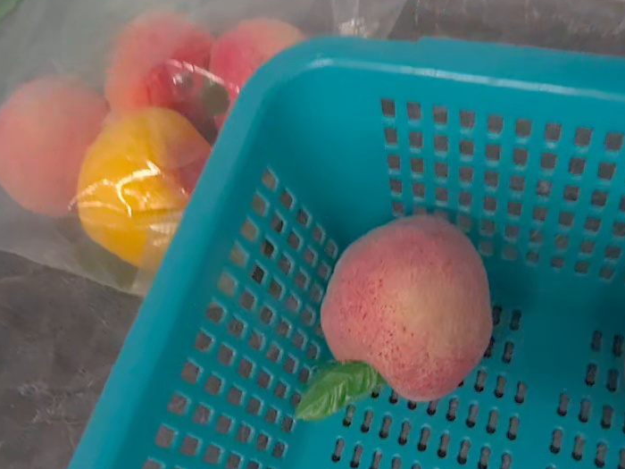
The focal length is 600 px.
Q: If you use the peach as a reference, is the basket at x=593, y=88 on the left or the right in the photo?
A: Right
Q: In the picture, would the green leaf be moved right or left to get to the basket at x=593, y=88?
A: Right
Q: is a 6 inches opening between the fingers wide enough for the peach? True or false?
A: True
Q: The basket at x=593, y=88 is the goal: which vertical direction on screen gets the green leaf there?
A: Up
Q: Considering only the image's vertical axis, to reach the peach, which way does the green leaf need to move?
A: Up
